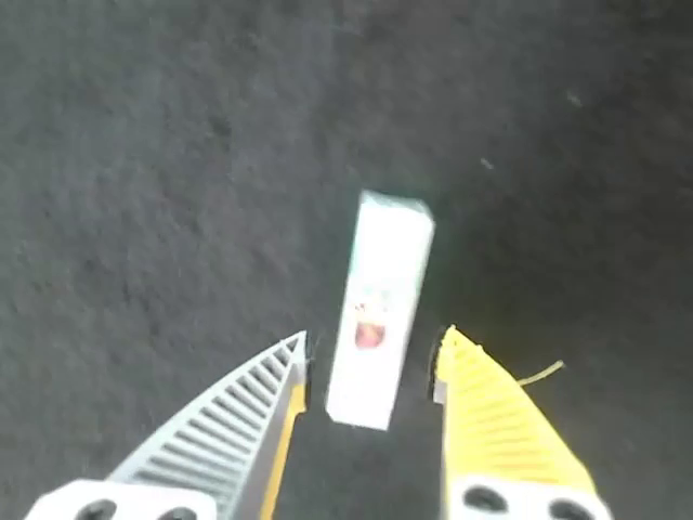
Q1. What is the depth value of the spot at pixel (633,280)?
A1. It's about 14.7 centimeters away.

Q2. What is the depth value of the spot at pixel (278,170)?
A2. It's about 15.3 centimeters away.

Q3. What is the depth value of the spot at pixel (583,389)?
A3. It's about 15.9 centimeters away.

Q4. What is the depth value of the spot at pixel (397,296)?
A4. It's about 14.3 centimeters away.

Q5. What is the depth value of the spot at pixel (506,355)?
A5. It's about 16.0 centimeters away.

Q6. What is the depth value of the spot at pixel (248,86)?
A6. It's about 14.8 centimeters away.

